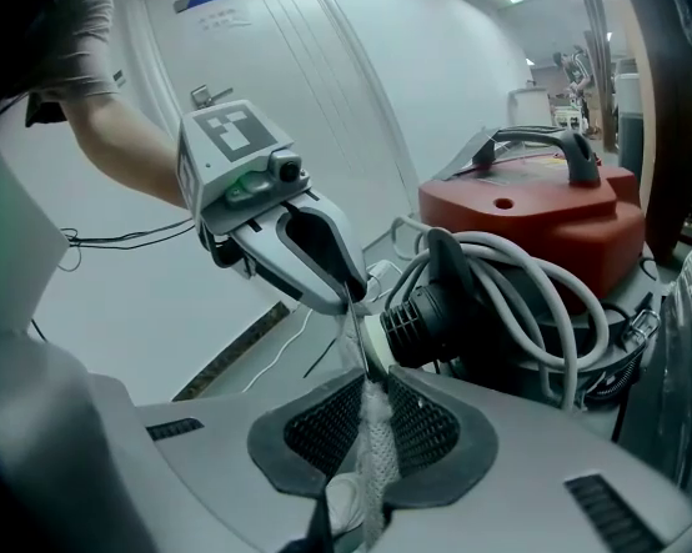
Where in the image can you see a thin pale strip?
(374, 440)

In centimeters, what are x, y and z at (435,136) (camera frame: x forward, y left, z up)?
(105.3, -60.0, 99.9)

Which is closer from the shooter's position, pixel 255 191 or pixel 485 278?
pixel 485 278

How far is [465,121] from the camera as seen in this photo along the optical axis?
3.673ft

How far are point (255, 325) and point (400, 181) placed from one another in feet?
3.796

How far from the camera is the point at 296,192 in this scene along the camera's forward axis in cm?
16.9

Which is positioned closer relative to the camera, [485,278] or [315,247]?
[485,278]

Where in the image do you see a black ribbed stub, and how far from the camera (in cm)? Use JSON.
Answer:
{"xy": [419, 316], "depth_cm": 11.6}

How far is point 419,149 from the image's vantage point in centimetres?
103.3

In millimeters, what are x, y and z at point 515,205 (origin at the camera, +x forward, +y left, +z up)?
(85, -104, 45)

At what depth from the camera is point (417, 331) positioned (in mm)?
114

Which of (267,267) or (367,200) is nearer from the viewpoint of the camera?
(267,267)

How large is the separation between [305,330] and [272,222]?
2.345ft

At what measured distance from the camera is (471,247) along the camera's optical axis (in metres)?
0.099

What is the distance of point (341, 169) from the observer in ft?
2.951

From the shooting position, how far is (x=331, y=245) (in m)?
0.173

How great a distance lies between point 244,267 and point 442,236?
18.9cm

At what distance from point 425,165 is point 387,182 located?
34.7cm

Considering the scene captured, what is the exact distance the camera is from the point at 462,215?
114 mm
